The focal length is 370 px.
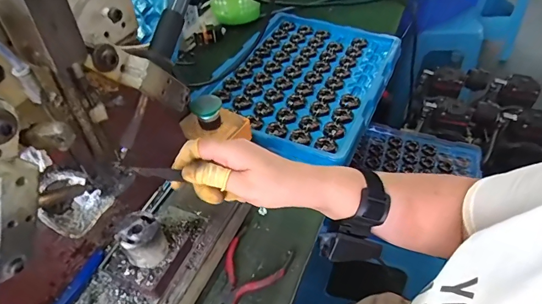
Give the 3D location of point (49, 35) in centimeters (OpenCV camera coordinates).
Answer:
(-10.1, -5.3, 17.2)

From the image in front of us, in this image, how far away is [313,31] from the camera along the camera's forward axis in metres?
0.751

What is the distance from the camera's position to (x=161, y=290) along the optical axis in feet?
1.067

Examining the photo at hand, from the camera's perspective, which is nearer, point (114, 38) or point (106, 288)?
point (114, 38)

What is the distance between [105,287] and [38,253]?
64 mm

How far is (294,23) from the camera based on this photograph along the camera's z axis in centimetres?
76.9

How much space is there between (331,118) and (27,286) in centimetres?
42.4

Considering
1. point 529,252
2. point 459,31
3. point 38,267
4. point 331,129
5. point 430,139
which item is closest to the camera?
point 529,252

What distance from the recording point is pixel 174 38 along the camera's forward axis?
274mm

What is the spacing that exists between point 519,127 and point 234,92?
722 mm

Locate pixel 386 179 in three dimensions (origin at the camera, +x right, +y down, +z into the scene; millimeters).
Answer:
(124, 29, 387)

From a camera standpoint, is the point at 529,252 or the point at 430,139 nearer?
the point at 529,252

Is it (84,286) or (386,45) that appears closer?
(84,286)

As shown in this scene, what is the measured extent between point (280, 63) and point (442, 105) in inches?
19.42

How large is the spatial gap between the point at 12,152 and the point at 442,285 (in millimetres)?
312

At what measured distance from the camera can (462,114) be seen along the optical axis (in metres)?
0.895

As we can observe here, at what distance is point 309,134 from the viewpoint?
53.8cm

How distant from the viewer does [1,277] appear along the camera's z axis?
19.4 cm

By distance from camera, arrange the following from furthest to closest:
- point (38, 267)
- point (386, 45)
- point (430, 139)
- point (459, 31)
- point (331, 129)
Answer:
point (459, 31) > point (430, 139) > point (386, 45) > point (331, 129) > point (38, 267)

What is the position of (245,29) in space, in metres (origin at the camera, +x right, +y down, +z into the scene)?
(-0.051, -0.257, 0.776)

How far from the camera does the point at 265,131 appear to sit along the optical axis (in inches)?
21.38

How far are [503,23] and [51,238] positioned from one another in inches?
92.41

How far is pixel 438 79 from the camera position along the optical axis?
40.14 inches
